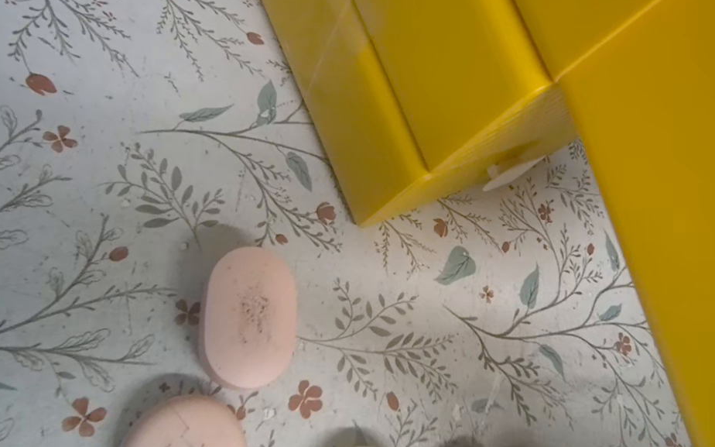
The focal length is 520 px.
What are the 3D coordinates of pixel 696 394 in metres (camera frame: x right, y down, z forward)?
(0.104, 0.049, 0.152)

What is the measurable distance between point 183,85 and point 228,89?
0.075 feet

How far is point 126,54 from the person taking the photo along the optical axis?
274 millimetres

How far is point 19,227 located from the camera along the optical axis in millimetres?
230

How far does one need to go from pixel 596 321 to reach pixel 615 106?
0.807 feet

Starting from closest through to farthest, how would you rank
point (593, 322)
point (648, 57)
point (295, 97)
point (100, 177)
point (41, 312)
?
point (648, 57) → point (41, 312) → point (100, 177) → point (295, 97) → point (593, 322)

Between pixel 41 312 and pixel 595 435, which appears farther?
pixel 595 435

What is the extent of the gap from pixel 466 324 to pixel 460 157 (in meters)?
0.123

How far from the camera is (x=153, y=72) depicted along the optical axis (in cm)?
27.7

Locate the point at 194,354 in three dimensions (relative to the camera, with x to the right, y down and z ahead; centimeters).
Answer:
(-7.3, 5.6, 24.4)

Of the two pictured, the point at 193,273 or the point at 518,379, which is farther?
the point at 518,379

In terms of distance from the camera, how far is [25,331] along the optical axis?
220 millimetres

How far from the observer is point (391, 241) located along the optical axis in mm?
306

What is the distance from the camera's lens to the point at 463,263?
323mm

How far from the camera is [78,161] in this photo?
0.249 metres

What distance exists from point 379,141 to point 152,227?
4.45 inches

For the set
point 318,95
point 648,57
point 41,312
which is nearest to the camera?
point 648,57

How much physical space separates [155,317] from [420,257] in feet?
0.482

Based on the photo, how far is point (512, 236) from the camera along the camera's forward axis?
34.7 cm

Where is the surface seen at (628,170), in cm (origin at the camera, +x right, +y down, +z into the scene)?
(8.3, -1.5, 15.3)

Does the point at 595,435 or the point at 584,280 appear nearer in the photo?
the point at 595,435

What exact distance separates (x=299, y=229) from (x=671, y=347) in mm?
185

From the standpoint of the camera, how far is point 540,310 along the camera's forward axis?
338 mm
